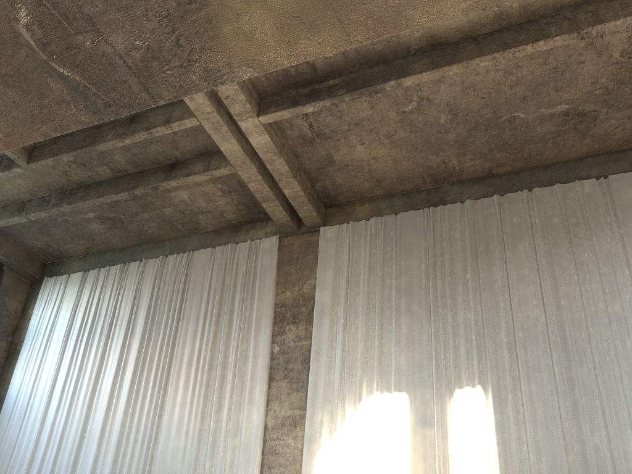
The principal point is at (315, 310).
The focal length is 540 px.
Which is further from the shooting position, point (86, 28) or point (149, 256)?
point (149, 256)

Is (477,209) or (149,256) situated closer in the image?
(477,209)

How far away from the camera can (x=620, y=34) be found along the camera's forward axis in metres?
8.89

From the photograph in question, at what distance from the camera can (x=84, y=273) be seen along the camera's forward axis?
15.5 m

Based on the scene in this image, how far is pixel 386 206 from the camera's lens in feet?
41.9

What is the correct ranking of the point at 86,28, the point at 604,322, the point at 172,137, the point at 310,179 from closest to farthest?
the point at 86,28
the point at 604,322
the point at 172,137
the point at 310,179

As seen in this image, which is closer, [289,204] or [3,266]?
[289,204]

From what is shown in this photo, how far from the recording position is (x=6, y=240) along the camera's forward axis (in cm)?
1541

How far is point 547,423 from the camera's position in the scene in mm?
9221

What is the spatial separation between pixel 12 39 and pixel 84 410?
11.3 metres

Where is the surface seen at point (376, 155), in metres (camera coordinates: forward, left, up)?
(11.69, -1.31, 3.33)

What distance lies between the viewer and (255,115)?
10168 millimetres

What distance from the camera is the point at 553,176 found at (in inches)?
452

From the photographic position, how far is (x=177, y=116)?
1051cm

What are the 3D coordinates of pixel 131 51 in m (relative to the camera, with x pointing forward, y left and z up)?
(3.29, 1.12, 1.57)

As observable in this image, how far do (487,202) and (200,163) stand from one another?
6288mm

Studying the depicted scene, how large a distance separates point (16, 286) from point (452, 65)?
1349cm

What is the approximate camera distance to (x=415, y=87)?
10.1 meters

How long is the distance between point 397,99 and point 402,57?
37.1 inches

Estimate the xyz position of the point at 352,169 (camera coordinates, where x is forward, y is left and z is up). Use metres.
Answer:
(12.12, -0.82, 3.15)

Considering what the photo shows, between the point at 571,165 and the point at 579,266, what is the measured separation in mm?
2597

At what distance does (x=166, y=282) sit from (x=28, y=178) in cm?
405

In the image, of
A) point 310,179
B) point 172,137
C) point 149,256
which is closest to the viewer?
point 172,137
